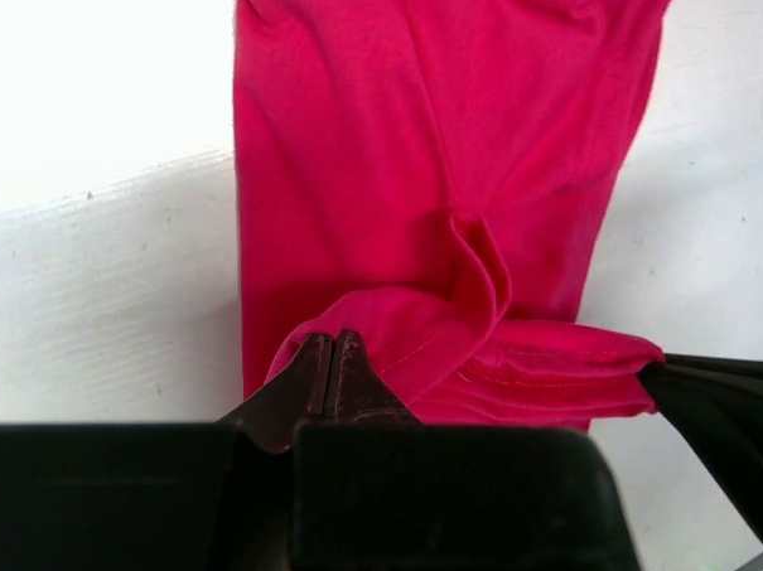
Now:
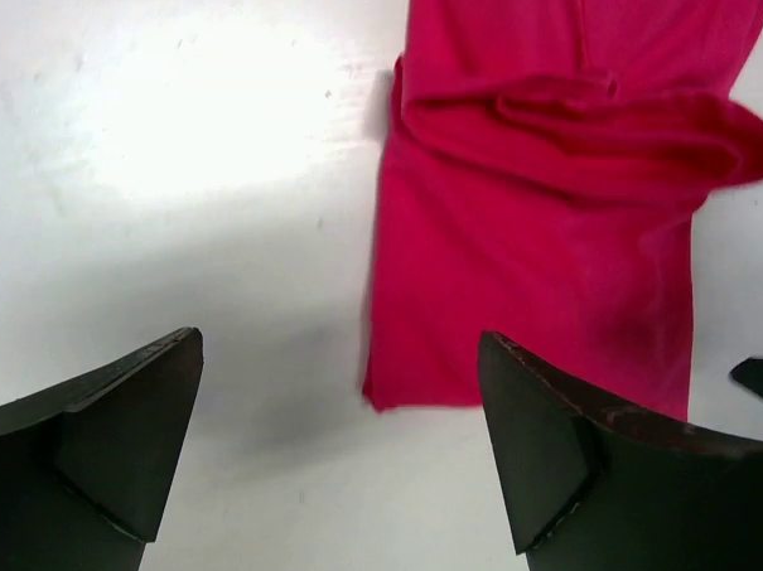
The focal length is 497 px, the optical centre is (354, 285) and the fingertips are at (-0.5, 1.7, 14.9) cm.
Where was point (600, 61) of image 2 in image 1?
[468, 186]
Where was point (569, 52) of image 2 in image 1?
[431, 178]
